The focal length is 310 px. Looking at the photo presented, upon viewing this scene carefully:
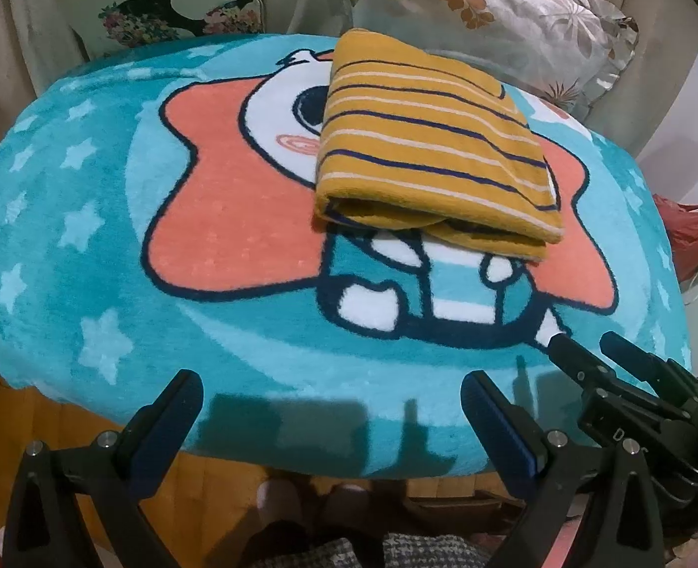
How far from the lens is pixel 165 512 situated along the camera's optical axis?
64.5 cm

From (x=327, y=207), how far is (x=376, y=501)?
82.9cm

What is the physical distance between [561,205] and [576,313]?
0.13 metres

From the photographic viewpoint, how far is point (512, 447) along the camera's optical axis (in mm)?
69

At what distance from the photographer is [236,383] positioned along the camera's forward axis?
6.48 inches

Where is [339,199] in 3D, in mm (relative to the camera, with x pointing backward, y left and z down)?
(-191, 6, -54)

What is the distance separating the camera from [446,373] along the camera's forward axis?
18.6 cm

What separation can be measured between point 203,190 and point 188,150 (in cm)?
5.7

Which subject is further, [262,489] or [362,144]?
[262,489]

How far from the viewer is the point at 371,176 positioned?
0.606 feet

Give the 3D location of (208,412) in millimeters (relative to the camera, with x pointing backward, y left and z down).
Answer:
(-155, 82, 76)

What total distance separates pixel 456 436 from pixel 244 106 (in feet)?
1.11

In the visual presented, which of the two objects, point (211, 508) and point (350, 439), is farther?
point (211, 508)

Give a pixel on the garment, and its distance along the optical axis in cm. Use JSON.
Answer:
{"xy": [431, 148], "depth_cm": 20.1}

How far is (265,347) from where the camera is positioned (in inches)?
6.93

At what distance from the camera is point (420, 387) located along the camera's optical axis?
0.18 metres

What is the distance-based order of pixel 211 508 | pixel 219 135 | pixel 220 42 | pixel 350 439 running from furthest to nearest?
pixel 211 508
pixel 220 42
pixel 219 135
pixel 350 439

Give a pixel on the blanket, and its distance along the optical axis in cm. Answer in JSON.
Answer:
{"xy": [88, 248], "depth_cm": 18.2}

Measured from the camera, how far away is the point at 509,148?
219 mm
